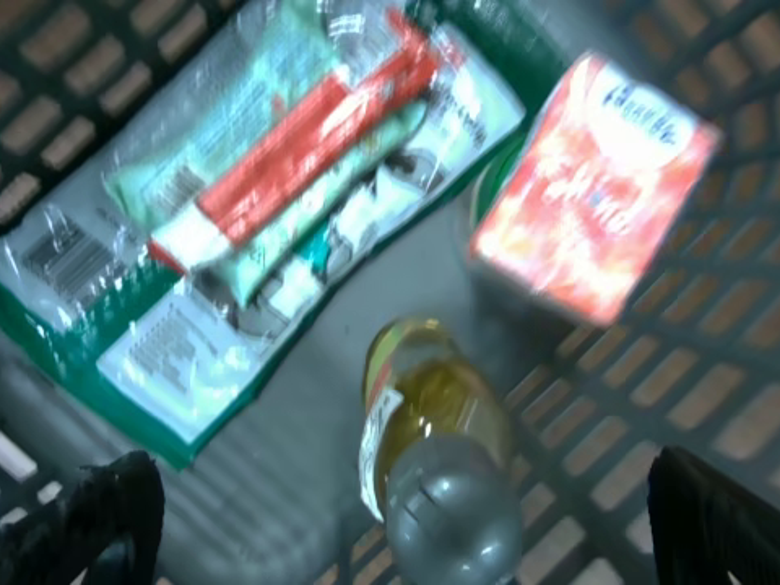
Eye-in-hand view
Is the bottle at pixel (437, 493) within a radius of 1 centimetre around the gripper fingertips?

No

